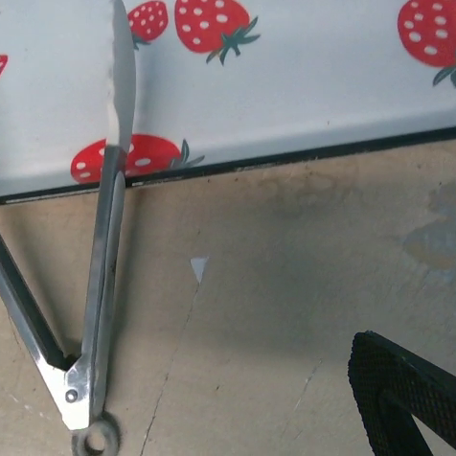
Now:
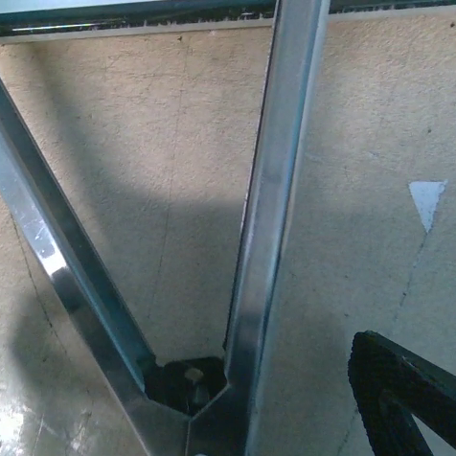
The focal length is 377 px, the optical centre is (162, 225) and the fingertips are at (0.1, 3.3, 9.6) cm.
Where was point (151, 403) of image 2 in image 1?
[49, 366]
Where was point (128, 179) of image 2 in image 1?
[57, 268]
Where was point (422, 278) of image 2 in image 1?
[197, 306]
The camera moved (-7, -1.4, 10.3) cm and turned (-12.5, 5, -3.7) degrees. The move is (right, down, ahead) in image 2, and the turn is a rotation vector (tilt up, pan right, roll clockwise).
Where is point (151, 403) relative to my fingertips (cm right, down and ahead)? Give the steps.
In image 1: (49, 366)
Lens distortion: small
Without the rotation = (49, 366) rotated by (12.5, -5, 3.7) degrees = (13, 273)
Shift in x = 13 − 151 = -138 px
Pixels from centre = 13 − 162 = -149 px
Depth = (focal length × move right − pixels from centre × move ahead) ÷ shift = (377 × (-7) − (-149) × 10.3) ÷ (-138) = (-2639 − (-1534.7)) ÷ (-138) = -1104.3 ÷ (-138) = 8.0 cm
Right of the camera = (x − centre x) × depth ÷ focal length = (151 − 162) × 8.0 ÷ 377 = -0.2 cm
Down from the camera = (y − centre y) × depth ÷ focal length = (403 − 225) × 8.0 ÷ 377 = 3.8 cm
From the fingertips = (right, down, depth) − fingertips = (-0.2, 3.8, 8.0) − (0.1, 3.3, 9.6) = (-0.3, 0.5, -1.6) cm
Between the fingers? yes
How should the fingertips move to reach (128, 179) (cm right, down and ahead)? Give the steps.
In image 1: (57, 268)
Lens distortion: small
Without the rotation = (57, 268) rotated by (12.5, -5, 3.7) degrees = (20, 177)
Shift in x = 20 − 128 = -108 px
Pixels from centre = 20 − 162 = -142 px
Depth = (focal length × move right − pixels from centre × move ahead) ÷ shift = (377 × (-7) − (-142) × 10.3) ÷ (-108) = (-2639 − (-1462.6)) ÷ (-108) = -1176.4 ÷ (-108) = 10.9 cm
Right of the camera = (x − centre x) × depth ÷ focal length = (128 − 162) × 10.9 ÷ 377 = -1.0 cm
Down from the camera = (y − centre y) × depth ÷ focal length = (179 − 225) × 10.9 ÷ 377 = -1.3 cm
From the fingertips = (right, down, depth) − fingertips = (-1.0, -1.3, 10.9) − (0.1, 3.3, 9.6) = (-1.1, -4.6, 1.3) cm
Between the fingers? no
